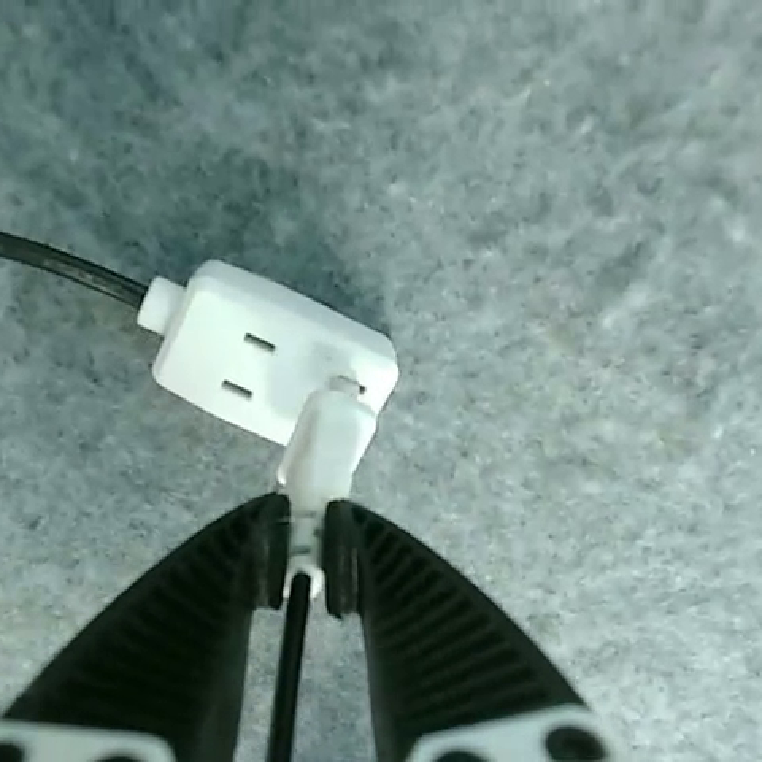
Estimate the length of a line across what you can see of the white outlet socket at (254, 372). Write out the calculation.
Actual size ≈ 3.2 cm
Opposite edges: (232, 422), (293, 291)
Size in the image = sqrt((293 - 232)^2 + (422 - 291)^2) = 145 px
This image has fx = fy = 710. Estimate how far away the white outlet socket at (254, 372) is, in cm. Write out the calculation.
Depth = focal length * actual size / size in the image = 710 * 3.2 / 145 = 15.7 cm
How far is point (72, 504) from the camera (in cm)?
18.6
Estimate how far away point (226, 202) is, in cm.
15.2
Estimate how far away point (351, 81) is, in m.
0.141
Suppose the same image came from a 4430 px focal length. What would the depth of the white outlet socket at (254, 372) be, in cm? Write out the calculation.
Depth = focal length * actual size / size in the image = 4430 * 3.2 / 145 = 97.8 cm
